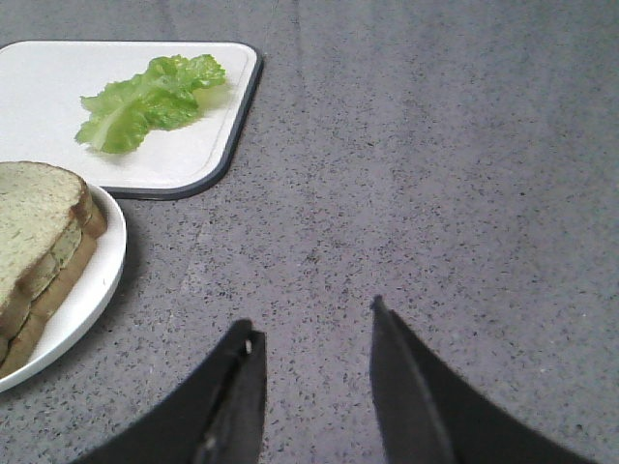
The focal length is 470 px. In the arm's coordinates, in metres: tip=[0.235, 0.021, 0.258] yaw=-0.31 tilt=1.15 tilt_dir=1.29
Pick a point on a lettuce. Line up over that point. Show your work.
Lettuce: pixel (156, 99)
Spot straight below the gripper: below the image
Offset right in the image ~ -0.147 m
Offset up in the image ~ 0.324 m
Image right, in the arm's axes = (cos(yaw), sin(yaw)) = (cos(-0.31), sin(-0.31)) = (0.952, -0.305)
Image up, in the arm's axes = (-sin(yaw), cos(yaw)) = (0.305, 0.952)
Move = offset right * image right + offset up * image up = -0.147 * (0.952, -0.305) + 0.324 * (0.305, 0.952) = (-0.041, 0.353) m
Target = tip + move = (0.235, 0.021) + (-0.041, 0.353) = (0.194, 0.374) m
Length of the move = sqrt((-0.041)**2 + 0.353**2) = 0.355 m
Lined up to begin with (within 0.02 m)? 0.355 >= 0.02, so no
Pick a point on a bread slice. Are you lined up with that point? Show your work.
Bread slice: pixel (52, 222)
Spot straight below the gripper: below the image
Offset right in the image ~ -0.173 m
Offset up in the image ~ 0.158 m
Image right, in the arm's axes = (cos(yaw), sin(yaw)) = (cos(-0.31), sin(-0.31)) = (0.952, -0.305)
Image up, in the arm's axes = (-sin(yaw), cos(yaw)) = (0.305, 0.952)
Move = offset right * image right + offset up * image up = -0.173 * (0.952, -0.305) + 0.158 * (0.305, 0.952) = (-0.117, 0.203) m
Target = tip + move = (0.235, 0.021) + (-0.117, 0.203) = (0.118, 0.224) m
Length of the move = sqrt((-0.117)**2 + 0.203**2) = 0.234 m
Lined up (within 0.02 m)? 0.234 >= 0.02, so no
